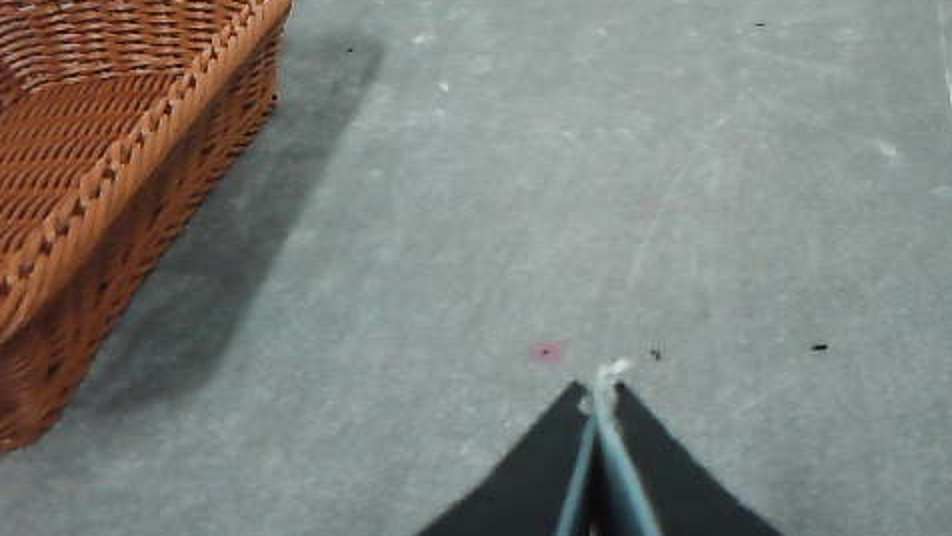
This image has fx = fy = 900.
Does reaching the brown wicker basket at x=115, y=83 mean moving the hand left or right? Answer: left
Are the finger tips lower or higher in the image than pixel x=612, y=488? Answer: higher
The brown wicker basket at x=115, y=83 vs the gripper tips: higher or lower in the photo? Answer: higher
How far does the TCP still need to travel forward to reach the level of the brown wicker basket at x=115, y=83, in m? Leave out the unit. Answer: 0.342
